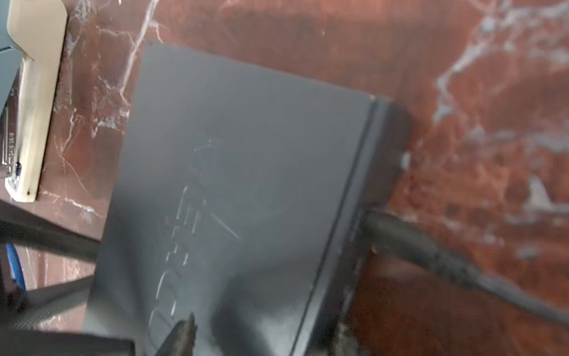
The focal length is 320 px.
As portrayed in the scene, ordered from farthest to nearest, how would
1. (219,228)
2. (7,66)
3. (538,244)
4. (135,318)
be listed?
1. (7,66)
2. (135,318)
3. (219,228)
4. (538,244)

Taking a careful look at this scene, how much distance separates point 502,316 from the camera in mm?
86

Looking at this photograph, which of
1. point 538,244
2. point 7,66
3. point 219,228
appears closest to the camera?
point 538,244

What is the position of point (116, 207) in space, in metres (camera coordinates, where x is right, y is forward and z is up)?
(-0.072, 0.134, -0.011)

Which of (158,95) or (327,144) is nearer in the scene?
(327,144)

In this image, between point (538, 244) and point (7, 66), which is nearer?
point (538, 244)

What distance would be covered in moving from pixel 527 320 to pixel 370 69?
0.071 meters

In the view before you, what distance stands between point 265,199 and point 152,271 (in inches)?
2.31

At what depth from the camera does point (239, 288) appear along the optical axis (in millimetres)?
98

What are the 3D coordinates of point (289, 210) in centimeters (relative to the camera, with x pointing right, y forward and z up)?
(0.1, 8.9, -0.8)

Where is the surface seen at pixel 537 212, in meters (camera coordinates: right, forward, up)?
(0.058, 0.082, -0.007)

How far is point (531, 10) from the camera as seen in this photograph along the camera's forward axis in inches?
3.20

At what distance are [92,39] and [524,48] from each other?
22.8cm

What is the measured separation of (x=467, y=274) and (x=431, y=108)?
0.042m

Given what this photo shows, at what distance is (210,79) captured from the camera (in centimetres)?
10.6

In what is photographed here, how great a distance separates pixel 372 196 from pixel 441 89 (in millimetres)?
34

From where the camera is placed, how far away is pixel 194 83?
110 mm

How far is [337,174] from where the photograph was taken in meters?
0.082

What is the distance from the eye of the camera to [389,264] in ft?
0.328

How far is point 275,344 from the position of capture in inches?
3.58

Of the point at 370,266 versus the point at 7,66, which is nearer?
the point at 370,266

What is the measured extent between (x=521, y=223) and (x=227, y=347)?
84 mm

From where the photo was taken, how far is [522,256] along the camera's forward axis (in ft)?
0.274
